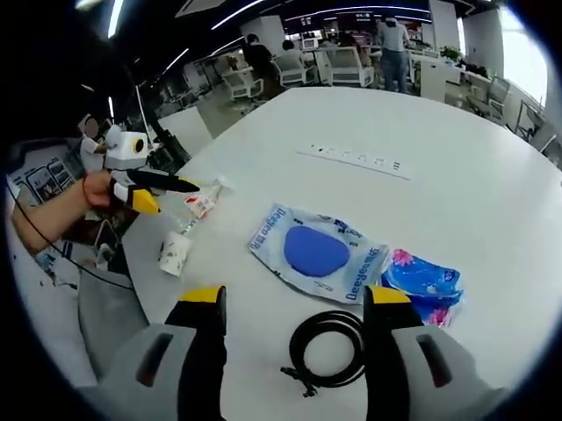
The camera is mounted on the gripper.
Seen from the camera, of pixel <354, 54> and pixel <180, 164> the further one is pixel <354, 54>.
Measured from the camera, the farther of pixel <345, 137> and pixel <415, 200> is pixel <345, 137>.
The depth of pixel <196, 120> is 70.6 in.
